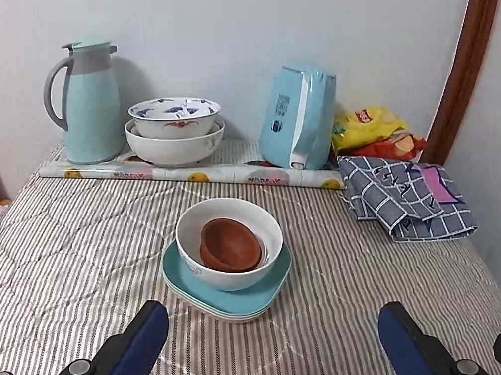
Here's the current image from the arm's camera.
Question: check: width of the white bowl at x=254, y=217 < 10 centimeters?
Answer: nope

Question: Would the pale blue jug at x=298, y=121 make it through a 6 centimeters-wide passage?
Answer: nope

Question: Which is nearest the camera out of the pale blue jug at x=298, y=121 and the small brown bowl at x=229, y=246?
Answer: The small brown bowl.

